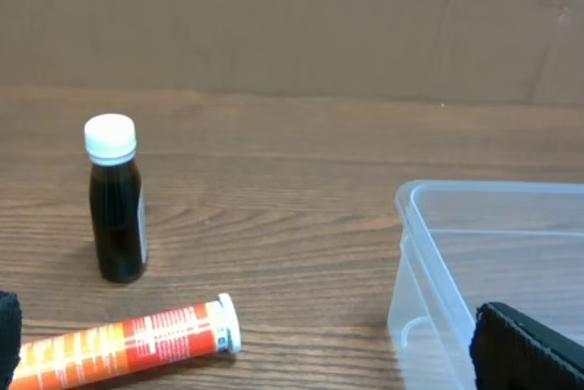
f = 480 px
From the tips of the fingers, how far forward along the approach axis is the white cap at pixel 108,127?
19.2 centimeters
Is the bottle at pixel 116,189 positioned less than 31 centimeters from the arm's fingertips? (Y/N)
Y
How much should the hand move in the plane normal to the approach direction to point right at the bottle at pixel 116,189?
7.9 centimeters to the left / 7.6 centimeters down
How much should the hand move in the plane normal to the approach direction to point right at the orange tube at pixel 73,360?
9.0 centimeters to the left / 13.3 centimeters down
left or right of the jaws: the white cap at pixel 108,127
left
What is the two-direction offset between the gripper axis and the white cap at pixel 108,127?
8.3 centimeters to the left / 4.0 centimeters down
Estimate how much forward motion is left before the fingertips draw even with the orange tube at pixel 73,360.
10.2 centimeters
